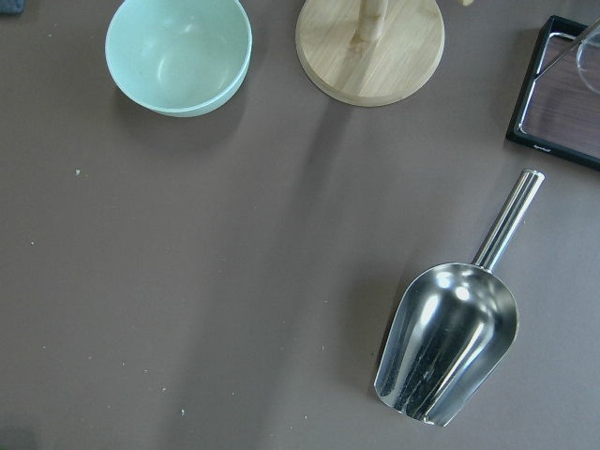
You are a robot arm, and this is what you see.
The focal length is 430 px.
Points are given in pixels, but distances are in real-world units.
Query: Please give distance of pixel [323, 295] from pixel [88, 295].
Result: 0.227 m
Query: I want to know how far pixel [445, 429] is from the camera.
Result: 0.386 m
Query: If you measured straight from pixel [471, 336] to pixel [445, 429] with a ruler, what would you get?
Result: 0.091 m
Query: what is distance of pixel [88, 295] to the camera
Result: 0.418 m
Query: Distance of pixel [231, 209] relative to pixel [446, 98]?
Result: 0.241 m
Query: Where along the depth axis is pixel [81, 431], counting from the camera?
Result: 0.399 m
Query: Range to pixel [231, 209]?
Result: 0.425 m
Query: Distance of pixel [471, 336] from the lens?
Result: 0.370 m
